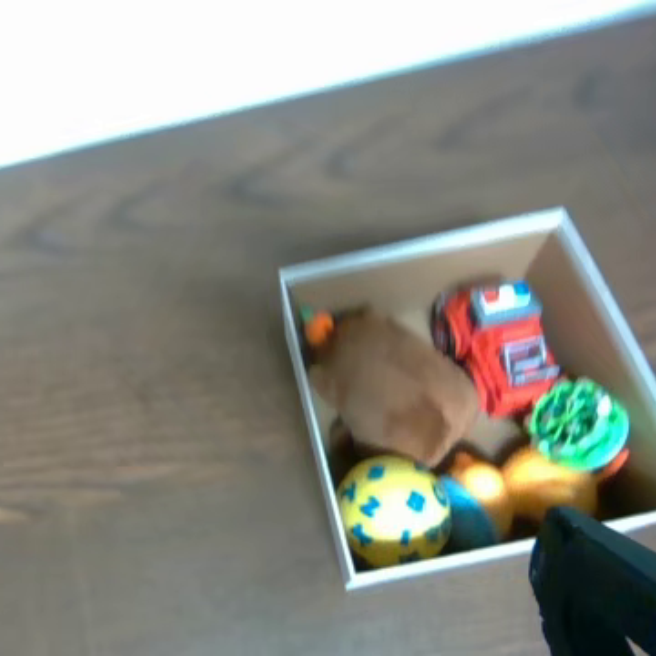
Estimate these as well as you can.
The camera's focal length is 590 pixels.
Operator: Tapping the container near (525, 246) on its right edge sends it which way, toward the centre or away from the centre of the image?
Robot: toward the centre
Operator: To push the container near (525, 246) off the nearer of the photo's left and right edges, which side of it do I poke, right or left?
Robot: left
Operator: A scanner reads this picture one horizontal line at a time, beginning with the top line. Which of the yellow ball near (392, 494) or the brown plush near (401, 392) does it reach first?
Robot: the brown plush
